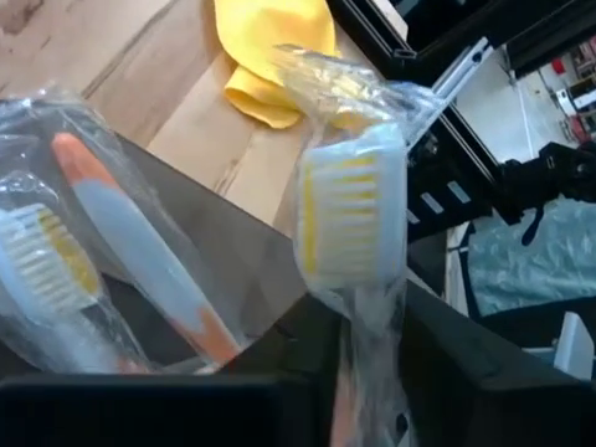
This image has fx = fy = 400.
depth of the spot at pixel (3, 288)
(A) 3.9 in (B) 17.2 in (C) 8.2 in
A
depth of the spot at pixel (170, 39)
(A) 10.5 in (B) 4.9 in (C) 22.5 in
A
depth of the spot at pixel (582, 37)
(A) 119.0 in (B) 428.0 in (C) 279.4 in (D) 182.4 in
D
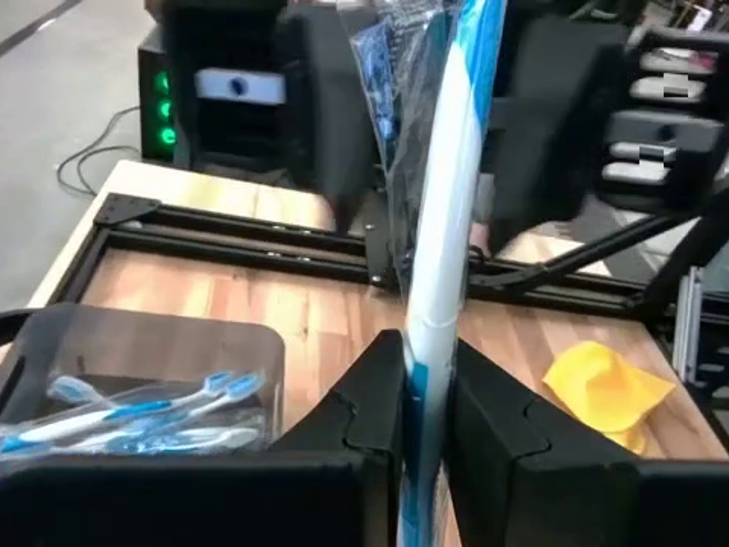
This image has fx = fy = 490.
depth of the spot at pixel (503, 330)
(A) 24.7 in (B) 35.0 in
A
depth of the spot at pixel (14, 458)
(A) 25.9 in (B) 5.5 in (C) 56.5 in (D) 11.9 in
D
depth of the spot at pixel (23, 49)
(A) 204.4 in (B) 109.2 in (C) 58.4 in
B
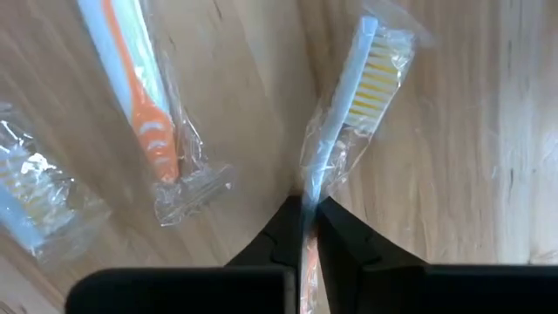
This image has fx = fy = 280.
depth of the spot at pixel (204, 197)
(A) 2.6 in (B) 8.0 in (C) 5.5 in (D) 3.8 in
D
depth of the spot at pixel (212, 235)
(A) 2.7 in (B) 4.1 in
B
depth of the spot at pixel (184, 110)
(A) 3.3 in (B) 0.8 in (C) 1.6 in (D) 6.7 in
A
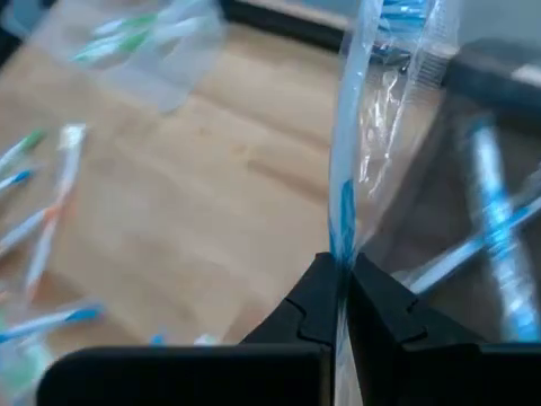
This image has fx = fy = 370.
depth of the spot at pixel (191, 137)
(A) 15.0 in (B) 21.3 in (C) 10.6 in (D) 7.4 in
A
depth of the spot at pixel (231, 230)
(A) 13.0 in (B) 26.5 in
A
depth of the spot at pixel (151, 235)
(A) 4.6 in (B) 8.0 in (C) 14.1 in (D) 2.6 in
C
